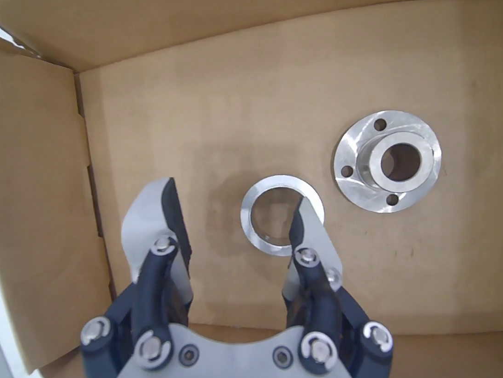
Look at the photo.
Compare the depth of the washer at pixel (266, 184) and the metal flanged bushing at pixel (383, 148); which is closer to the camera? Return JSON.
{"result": "metal flanged bushing"}
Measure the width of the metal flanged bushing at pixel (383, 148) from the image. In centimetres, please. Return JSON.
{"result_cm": 6}
